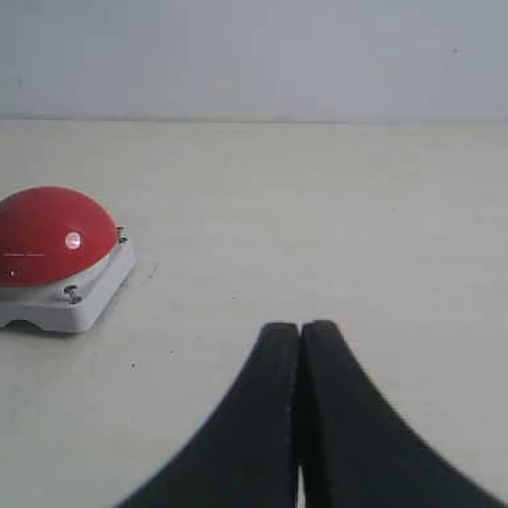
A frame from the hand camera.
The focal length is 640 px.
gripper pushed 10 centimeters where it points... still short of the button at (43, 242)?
yes

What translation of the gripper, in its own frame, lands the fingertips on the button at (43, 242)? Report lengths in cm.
left: 15.1, down: 9.4, forward: 26.2

